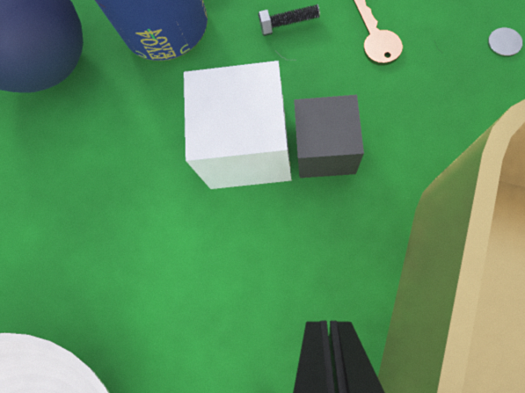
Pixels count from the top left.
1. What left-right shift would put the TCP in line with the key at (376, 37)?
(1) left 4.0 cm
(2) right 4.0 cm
(2) right 4.0 cm
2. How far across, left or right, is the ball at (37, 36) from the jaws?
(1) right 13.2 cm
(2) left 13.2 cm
(2) left 13.2 cm
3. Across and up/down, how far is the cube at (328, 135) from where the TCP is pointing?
Right 0.8 cm, up 2.0 cm
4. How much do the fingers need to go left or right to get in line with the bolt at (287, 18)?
Left 1.2 cm
